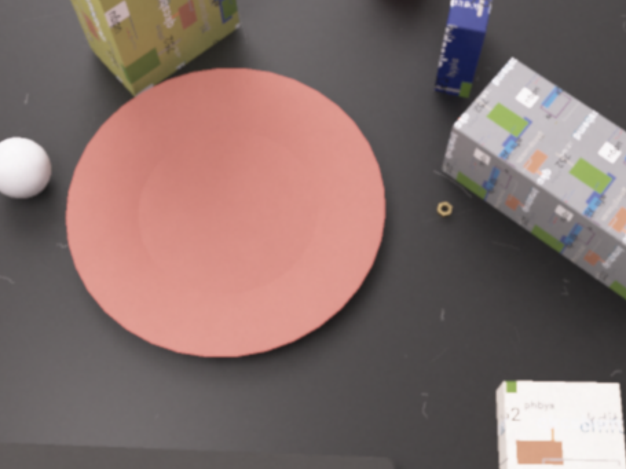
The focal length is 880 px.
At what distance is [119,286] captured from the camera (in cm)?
62.7

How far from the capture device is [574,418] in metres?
0.566

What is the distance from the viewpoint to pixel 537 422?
0.566 meters

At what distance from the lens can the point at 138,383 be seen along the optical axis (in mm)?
611

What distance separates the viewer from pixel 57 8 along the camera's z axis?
735mm

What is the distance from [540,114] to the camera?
0.614 metres

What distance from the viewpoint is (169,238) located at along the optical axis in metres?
0.649
